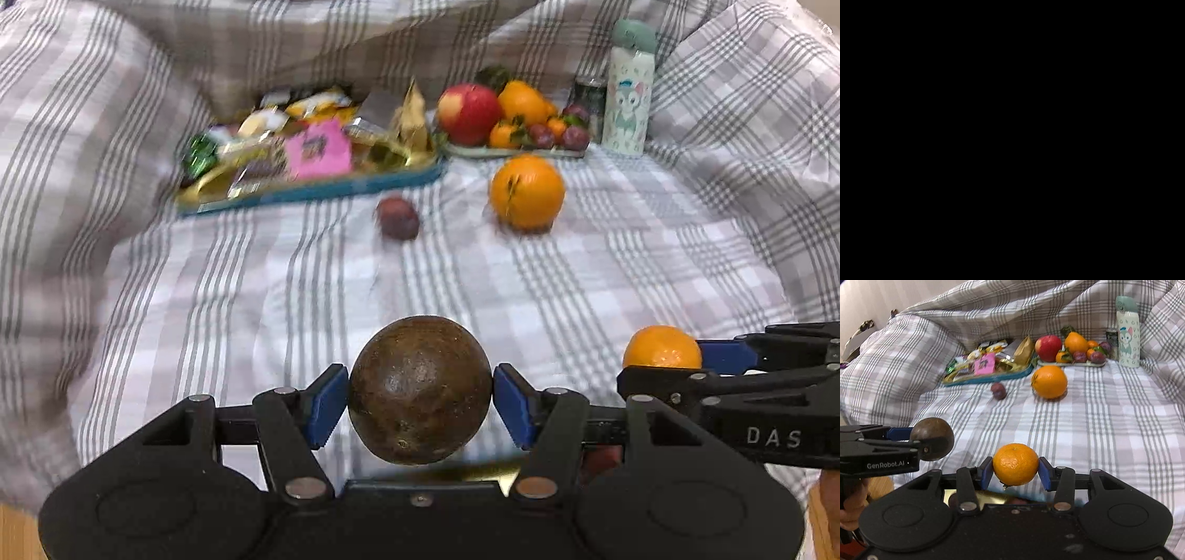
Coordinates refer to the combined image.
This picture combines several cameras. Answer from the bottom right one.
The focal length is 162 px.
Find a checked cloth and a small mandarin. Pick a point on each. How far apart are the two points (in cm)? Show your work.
Checked cloth: at (1098, 420), depth ~ 25.8 cm
Small mandarin: at (1015, 464), depth ~ 12.6 cm
Offset in the image plane ~ 15.0 cm
Depth offset = 25.8 - 12.6 = 13.2 cm
Distance = sqrt(offset in the image plane**2 + depth offset**2) = sqrt(15.0**2 + 13.2**2) = 20.0 cm
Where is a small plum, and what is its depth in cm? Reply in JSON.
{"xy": [998, 391], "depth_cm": 35.4}
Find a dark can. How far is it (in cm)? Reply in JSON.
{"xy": [1112, 336], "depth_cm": 35.0}
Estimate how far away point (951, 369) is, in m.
0.494
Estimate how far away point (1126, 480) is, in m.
0.175
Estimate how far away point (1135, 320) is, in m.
0.252
